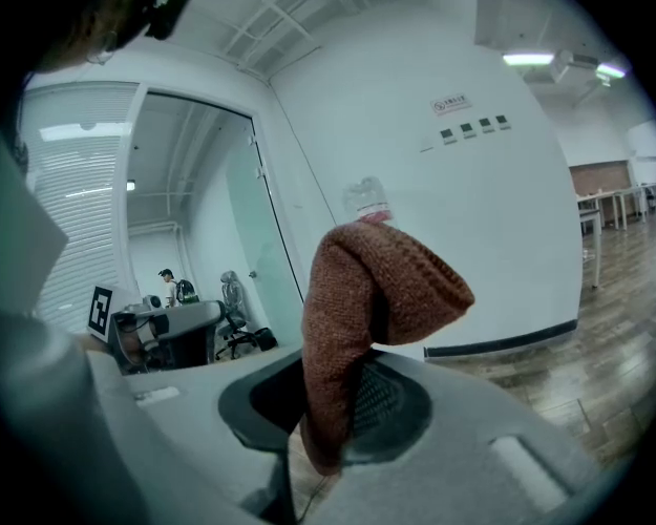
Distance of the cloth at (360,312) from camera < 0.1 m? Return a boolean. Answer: true
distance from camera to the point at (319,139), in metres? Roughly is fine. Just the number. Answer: 1.07
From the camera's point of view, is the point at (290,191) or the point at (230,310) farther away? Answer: point at (230,310)
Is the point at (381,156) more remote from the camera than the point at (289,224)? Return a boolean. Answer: false
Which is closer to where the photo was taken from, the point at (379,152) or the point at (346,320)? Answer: point at (346,320)
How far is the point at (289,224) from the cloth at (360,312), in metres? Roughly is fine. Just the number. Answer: 1.16
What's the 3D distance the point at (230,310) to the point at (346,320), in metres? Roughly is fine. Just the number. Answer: 2.72
